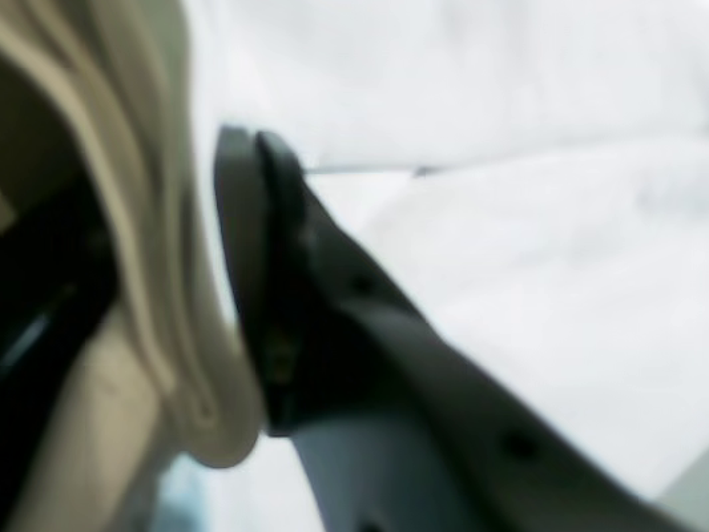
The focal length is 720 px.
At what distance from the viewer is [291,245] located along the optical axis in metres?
0.095

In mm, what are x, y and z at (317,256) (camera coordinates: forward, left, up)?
(94, 5, 1)

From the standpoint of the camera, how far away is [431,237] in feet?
0.571

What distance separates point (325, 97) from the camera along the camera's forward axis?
0.485 feet

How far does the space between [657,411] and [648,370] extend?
14 millimetres

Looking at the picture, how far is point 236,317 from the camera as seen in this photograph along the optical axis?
9.9 cm

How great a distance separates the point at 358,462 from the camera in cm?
8.7

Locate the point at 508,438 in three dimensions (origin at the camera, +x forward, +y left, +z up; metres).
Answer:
(0.071, -0.013, -0.015)

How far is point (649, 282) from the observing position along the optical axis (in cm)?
24.8

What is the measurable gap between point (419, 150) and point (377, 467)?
10.1 centimetres

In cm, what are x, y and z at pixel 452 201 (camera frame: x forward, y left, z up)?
(18.1, -2.2, 1.6)

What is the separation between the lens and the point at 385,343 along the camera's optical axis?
0.263 feet

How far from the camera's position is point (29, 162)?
3.97 inches

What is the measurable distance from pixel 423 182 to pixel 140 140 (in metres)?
0.092

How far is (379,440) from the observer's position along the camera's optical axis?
3.19 inches
